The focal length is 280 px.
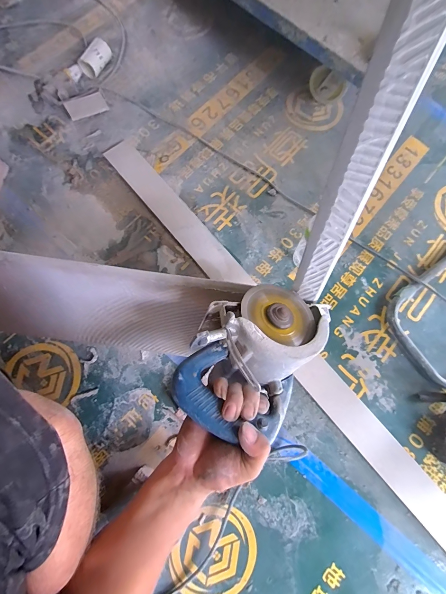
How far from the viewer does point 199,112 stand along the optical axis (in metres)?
0.809

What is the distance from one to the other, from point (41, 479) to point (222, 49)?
1.077 meters

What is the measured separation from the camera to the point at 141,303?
44.2 centimetres

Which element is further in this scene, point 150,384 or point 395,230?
point 395,230

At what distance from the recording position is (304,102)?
0.809 meters

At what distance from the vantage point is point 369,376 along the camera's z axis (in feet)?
1.931

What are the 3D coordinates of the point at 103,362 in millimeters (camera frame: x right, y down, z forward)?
(-256, 147, 621)

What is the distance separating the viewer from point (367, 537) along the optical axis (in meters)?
0.500

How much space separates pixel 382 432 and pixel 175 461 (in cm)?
46.9

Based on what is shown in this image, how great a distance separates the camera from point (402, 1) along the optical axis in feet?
0.530

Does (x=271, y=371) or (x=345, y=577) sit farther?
(x=345, y=577)

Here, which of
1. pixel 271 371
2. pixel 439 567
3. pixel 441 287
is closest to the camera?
pixel 271 371

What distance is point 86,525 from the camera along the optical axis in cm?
26.0

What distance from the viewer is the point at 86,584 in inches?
11.63

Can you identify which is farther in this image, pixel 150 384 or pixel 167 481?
pixel 150 384

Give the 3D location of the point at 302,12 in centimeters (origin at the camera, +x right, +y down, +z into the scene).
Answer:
(19.0, -66.1, 67.5)

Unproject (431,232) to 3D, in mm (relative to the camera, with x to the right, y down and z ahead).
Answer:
(533, -160, 681)

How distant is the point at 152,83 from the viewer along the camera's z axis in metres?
0.844

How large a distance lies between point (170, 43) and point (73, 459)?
1.102m

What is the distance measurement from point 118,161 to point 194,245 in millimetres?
311

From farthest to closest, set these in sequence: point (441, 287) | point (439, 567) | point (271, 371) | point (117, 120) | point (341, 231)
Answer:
point (117, 120) > point (441, 287) > point (439, 567) > point (271, 371) > point (341, 231)

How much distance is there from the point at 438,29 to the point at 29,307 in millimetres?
600

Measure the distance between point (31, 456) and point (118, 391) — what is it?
418mm
